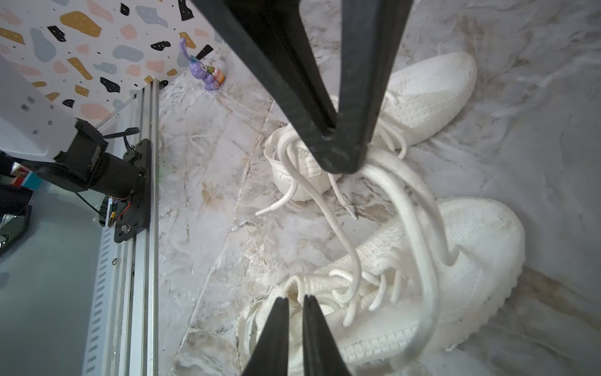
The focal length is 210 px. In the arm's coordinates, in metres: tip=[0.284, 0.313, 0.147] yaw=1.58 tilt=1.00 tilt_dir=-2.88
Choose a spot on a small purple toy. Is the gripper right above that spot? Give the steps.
Small purple toy: at (199, 69)
Spot straight below the gripper: (330, 306)
Gap right in the image ≈ -0.228 m
Gap up in the image ≈ 0.367 m
Image right, in the arm's axes = (cos(yaw), sin(yaw)) = (cos(1.58), sin(1.58)) = (-0.009, 1.000)
Image up, in the arm's axes = (-sin(yaw), cos(yaw)) = (-1.000, -0.009)
Move = gap right × image right + gap up × image up = -0.228 × (-0.009, 1.000) + 0.367 × (-1.000, -0.009) = (-0.365, -0.231) m
New position = tip + move = (0.284, 0.313) + (-0.365, -0.231) = (-0.081, 0.082) m
Length of the move = √((-0.365)² + (-0.231)²) = 0.432 m
Lined up (within 0.02 m)? 0.432 ≥ 0.02, so no
